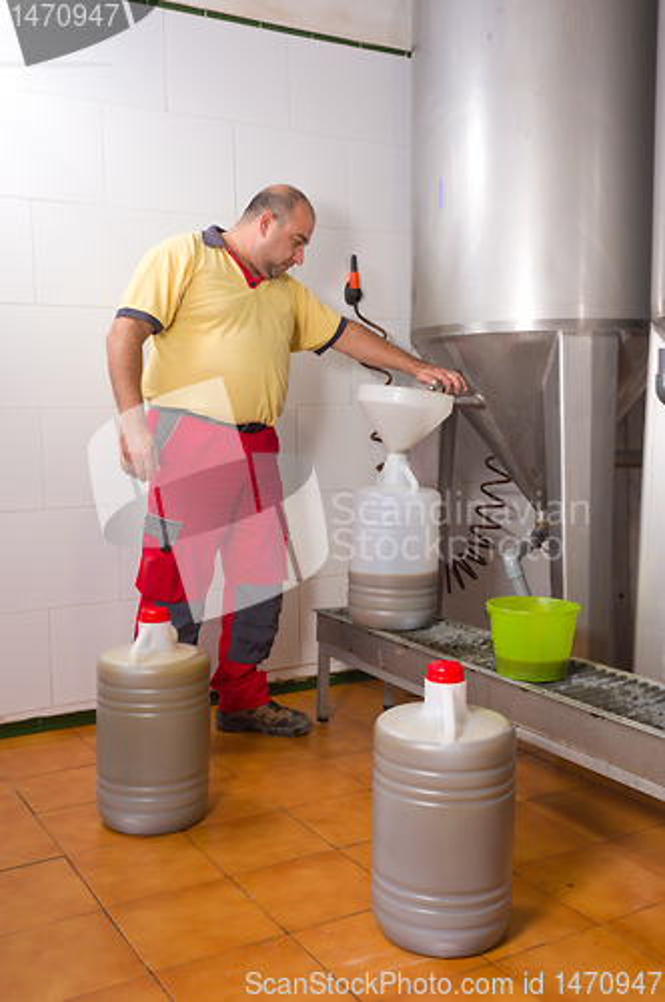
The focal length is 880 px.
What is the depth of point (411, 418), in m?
2.346
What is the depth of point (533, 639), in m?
1.862
